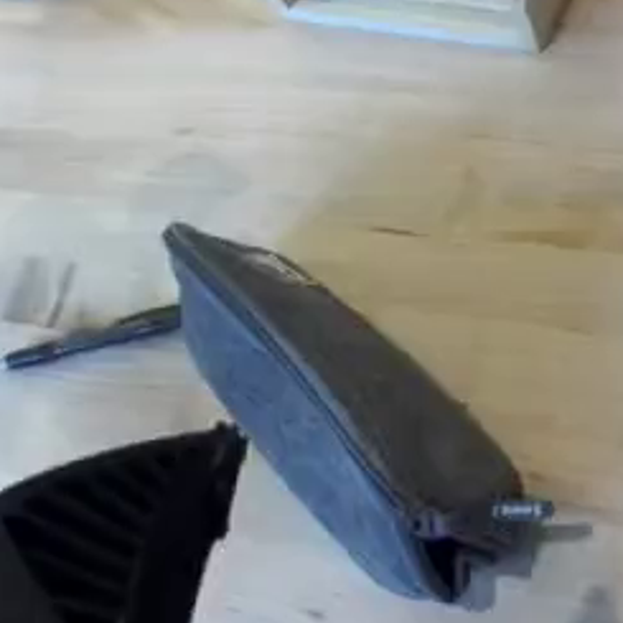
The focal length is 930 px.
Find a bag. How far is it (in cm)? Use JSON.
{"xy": [342, 418], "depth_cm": 39.3}
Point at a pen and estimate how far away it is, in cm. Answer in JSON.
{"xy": [92, 336], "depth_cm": 56.4}
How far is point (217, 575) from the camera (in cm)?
49.1
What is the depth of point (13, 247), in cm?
62.0
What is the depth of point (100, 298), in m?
0.582
